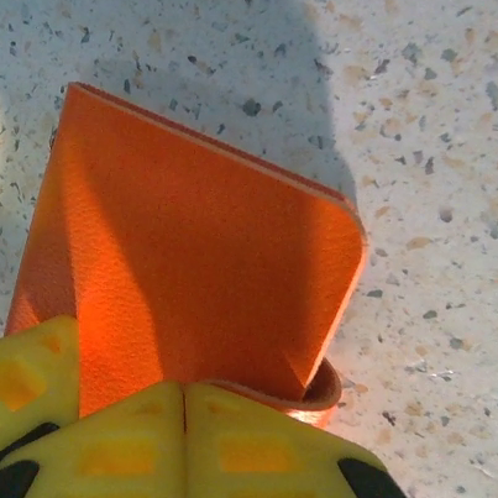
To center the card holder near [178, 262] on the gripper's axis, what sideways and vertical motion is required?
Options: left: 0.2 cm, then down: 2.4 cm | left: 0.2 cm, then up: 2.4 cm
left: 0.2 cm, then up: 2.4 cm
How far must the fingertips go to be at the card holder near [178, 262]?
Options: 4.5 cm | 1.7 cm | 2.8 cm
2.8 cm
